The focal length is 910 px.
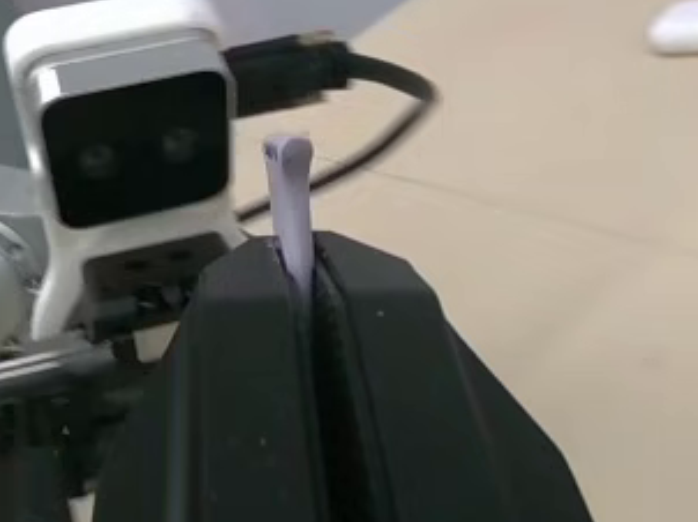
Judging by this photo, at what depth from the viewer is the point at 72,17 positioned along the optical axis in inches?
7.40

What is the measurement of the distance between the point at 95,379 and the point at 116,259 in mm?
27

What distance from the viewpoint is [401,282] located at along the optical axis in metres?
0.080

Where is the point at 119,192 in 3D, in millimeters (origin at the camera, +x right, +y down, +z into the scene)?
(-51, -15, 195)

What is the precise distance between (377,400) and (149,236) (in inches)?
5.72

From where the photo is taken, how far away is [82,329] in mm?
208

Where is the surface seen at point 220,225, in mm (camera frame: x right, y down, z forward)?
(-30, -8, 212)

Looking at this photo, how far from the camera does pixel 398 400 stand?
6.9cm

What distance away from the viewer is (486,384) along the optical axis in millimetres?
73

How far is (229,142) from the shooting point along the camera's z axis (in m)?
0.198

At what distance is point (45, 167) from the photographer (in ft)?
0.607

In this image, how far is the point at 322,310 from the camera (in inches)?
3.12

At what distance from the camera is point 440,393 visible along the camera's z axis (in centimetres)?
7.0

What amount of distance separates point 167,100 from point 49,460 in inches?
3.22

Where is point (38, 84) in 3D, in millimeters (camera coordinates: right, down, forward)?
(-64, -36, 176)
